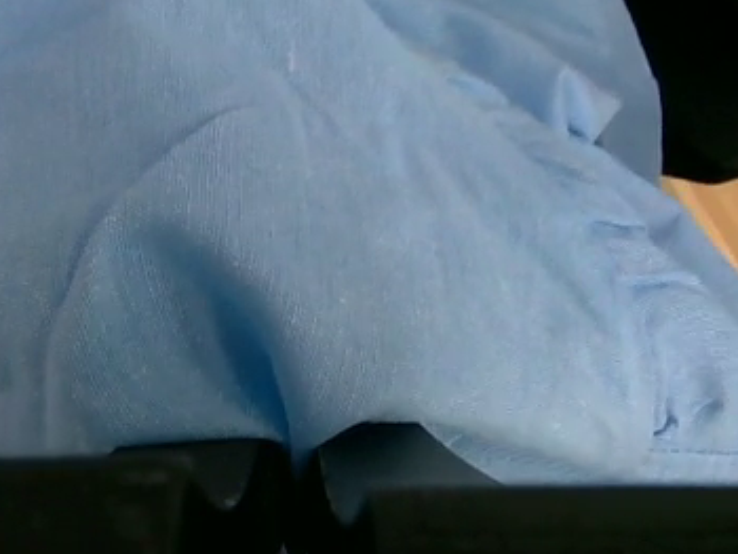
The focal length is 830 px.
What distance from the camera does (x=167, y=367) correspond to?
0.323 ft

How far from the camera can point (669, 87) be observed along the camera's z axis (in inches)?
16.30

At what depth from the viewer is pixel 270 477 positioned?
0.080 metres

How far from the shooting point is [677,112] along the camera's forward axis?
413mm

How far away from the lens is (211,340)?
0.331 feet

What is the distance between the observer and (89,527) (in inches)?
1.30

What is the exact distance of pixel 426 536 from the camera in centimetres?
3.4

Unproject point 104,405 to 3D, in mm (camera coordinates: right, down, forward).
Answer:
(-31, 15, 95)

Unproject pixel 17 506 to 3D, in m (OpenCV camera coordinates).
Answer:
(-0.014, 0.009, 0.033)

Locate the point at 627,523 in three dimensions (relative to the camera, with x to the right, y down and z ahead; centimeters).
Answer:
(1.0, 1.0, 3.5)

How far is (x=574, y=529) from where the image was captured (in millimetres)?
34

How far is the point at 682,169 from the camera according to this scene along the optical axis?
440mm
